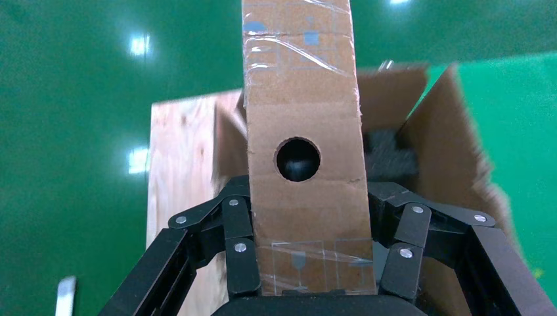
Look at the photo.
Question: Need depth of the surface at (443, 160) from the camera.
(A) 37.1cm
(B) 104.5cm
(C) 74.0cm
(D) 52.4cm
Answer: (A)

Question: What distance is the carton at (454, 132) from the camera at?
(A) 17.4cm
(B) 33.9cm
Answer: (B)

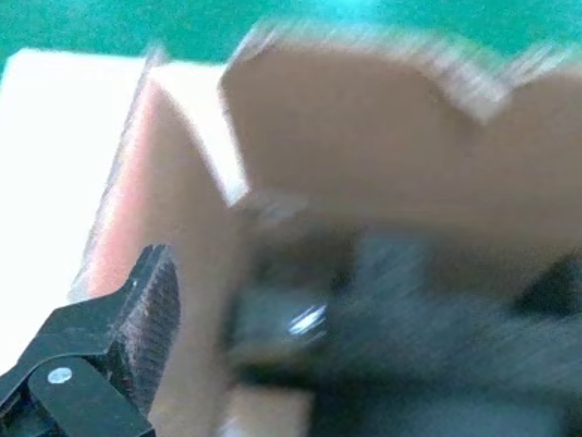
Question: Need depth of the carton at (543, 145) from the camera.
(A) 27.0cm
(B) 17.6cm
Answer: (A)

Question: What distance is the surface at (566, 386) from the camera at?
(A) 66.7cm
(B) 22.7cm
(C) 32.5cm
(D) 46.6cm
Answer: (C)

